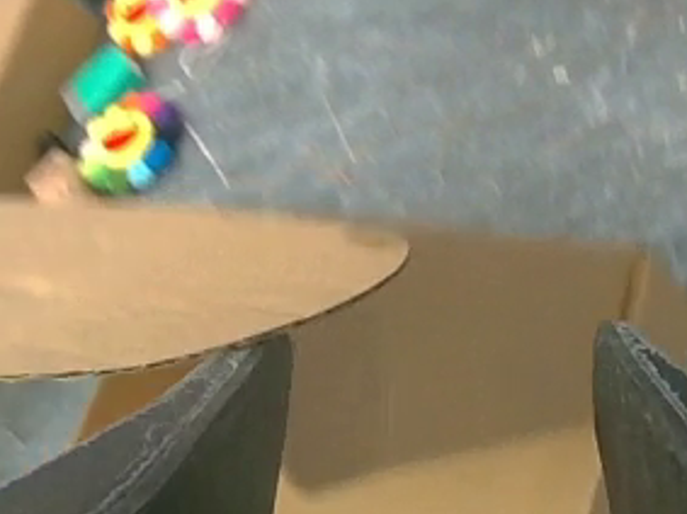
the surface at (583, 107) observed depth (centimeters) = 44
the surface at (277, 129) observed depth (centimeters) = 56
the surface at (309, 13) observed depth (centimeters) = 59
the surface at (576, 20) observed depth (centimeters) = 47
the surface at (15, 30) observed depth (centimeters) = 66
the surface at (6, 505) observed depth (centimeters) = 9
